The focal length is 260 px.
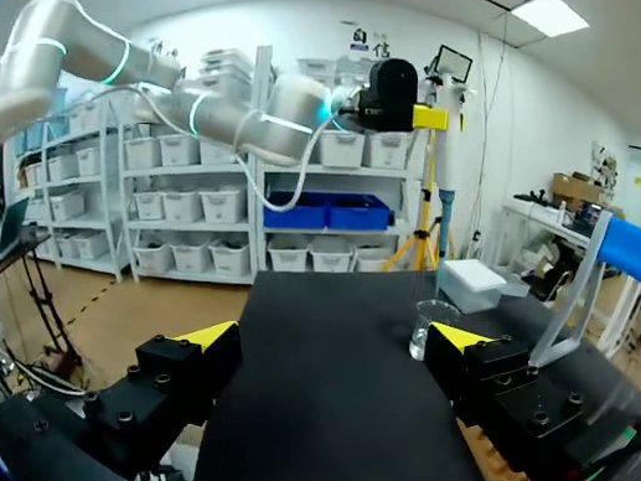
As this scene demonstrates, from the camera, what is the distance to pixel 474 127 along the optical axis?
6.739ft

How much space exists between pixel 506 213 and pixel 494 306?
88.90 inches

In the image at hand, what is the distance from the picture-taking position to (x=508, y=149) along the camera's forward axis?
83.92 inches

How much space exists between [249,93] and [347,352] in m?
1.988

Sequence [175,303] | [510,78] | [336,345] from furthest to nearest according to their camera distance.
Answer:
[510,78] > [175,303] > [336,345]

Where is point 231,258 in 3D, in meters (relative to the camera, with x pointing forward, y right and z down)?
(1.865, -0.663, 0.135)

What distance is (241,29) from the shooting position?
1720 mm

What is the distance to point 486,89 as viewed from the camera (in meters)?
1.923

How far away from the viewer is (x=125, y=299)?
1626mm

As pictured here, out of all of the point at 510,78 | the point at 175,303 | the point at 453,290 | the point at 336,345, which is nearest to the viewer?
the point at 336,345

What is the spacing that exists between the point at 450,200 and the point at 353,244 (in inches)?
73.75

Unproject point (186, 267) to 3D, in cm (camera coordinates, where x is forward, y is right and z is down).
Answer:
(189.7, -107.3, 21.7)

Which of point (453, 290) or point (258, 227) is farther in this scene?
point (258, 227)

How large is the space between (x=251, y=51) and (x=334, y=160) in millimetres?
1367

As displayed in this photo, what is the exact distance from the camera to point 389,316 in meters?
0.471

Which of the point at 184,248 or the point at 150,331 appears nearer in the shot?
the point at 150,331

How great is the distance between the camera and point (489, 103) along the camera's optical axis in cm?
197.2

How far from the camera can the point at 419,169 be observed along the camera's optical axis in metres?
2.075

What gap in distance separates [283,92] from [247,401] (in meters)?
0.474

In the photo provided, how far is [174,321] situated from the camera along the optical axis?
4.917 feet

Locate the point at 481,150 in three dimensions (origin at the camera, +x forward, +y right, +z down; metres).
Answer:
(2.125, 1.586, -0.887)

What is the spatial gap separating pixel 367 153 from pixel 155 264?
183.5 cm

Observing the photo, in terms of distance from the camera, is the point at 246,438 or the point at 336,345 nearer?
the point at 246,438
